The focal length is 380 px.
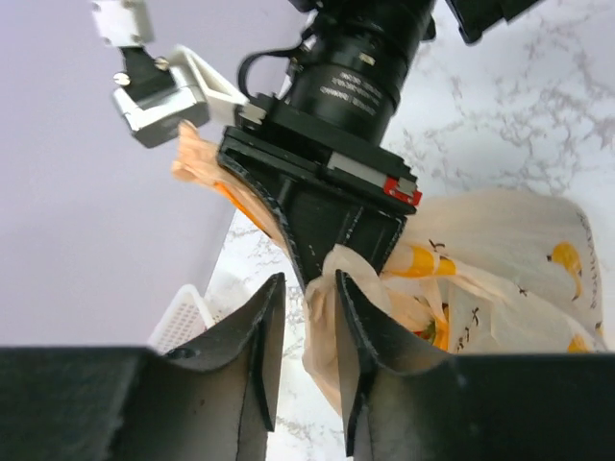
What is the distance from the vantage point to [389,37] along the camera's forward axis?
18.8cm

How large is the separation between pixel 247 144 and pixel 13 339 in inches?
25.65

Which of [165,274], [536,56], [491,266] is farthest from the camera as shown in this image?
[165,274]

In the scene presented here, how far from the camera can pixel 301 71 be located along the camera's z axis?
198 mm

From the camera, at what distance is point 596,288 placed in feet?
1.011

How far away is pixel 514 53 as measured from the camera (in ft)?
1.513

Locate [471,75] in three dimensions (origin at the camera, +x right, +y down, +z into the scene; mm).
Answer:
(209, -207, 494)

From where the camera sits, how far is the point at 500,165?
43.8cm

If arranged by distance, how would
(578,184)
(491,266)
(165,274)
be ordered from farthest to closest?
(165,274) > (578,184) > (491,266)

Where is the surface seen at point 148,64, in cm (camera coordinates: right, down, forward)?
(-7.7, -7.8, 17.4)

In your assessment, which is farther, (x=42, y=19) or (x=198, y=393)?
(x=42, y=19)

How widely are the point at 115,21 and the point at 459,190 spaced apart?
1.335 feet

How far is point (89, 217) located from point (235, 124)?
21.76 inches

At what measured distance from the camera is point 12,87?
52.9 centimetres

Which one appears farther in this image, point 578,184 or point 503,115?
point 503,115

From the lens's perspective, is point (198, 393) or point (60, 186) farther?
point (60, 186)

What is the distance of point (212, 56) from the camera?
0.702 meters

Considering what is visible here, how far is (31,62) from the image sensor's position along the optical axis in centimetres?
53.5

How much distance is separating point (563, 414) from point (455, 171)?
476mm

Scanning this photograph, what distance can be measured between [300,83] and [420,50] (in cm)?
45.1

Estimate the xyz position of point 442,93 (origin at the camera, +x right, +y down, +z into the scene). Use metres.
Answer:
(0.179, -0.191, 0.518)

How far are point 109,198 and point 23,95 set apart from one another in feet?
0.613

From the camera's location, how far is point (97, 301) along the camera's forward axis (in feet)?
2.194
